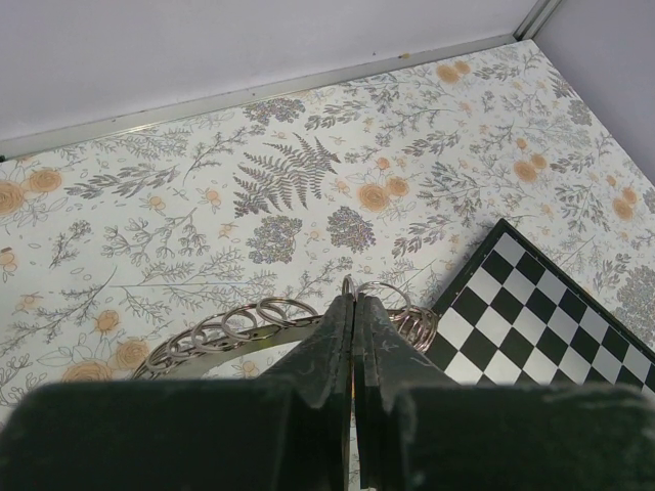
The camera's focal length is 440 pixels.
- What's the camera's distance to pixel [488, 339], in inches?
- around 18.9 in
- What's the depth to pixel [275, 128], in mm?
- around 566 mm
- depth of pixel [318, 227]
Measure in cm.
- around 51.7 cm
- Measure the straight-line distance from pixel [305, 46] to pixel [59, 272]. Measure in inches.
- around 15.5 in
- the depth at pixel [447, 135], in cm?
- around 63.7 cm
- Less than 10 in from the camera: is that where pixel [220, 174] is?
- nope
